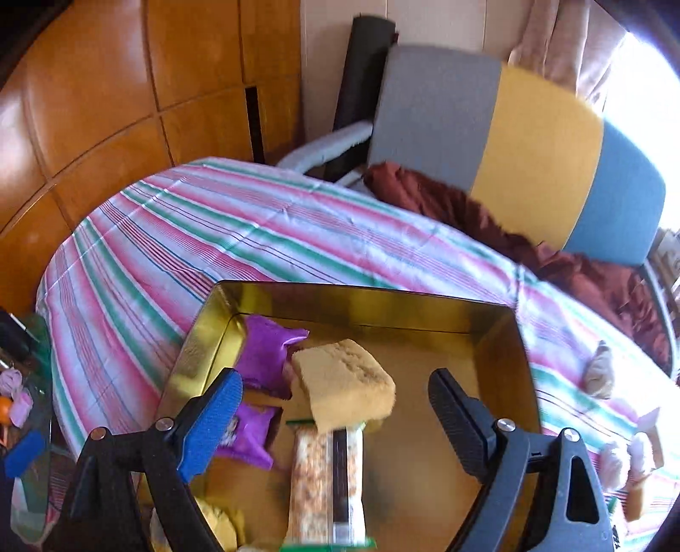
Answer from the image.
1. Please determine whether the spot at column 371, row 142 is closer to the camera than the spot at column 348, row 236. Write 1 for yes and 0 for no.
0
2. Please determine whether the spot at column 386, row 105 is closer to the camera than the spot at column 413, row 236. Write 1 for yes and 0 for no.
0
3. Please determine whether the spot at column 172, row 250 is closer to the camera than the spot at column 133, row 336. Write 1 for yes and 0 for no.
0
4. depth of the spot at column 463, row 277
Around 29 centimeters
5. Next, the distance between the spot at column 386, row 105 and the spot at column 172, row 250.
Around 79 centimeters
